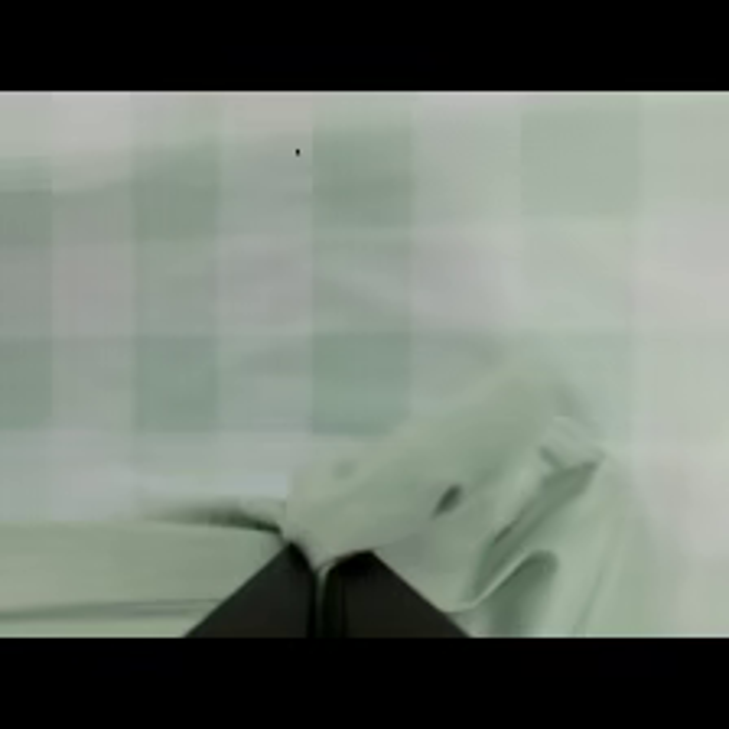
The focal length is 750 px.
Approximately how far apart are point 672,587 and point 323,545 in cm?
14.7

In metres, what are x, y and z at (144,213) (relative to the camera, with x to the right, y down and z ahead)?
(-0.070, -0.079, 0.306)

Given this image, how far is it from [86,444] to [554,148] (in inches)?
8.58

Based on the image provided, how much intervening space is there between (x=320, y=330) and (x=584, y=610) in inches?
5.53

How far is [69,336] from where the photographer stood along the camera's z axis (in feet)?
1.037

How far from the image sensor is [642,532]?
0.864ft

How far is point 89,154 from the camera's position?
0.310 meters

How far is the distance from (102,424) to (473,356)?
15.5 centimetres

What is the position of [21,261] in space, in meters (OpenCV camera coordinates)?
(-0.126, -0.062, 0.320)

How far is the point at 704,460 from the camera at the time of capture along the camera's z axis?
26.0 cm

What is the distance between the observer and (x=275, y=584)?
0.156 metres

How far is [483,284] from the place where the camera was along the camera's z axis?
275 millimetres

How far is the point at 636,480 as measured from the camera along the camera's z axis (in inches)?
10.43

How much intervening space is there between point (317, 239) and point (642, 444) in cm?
14.2

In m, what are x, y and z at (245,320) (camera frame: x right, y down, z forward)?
(-0.028, -0.034, 0.298)

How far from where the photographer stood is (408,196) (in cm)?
28.0

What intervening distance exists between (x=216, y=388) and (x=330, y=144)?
105 mm

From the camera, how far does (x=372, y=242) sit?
0.284 metres
